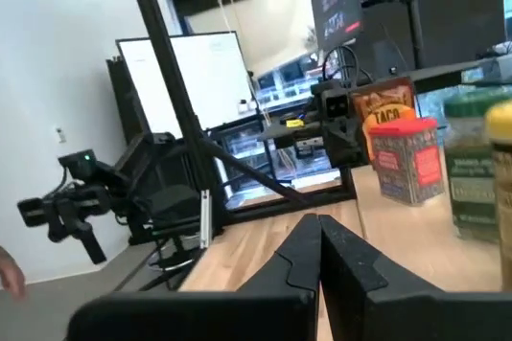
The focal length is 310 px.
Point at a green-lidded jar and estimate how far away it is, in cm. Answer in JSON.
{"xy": [468, 105], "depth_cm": 20.8}
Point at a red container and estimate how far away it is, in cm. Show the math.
Location: (404, 138)
Endpoints: (402, 119), (411, 204)
Size in pixels = √((411 - 402)² + (204 - 119)²) = 85 px
True size ≈ 8.9 cm
Distance = focal length × true size / size in pixels = 310 × 8.9 / 85 = 32.5 cm
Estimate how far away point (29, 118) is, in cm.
240.4
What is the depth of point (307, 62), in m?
3.592
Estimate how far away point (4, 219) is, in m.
2.625
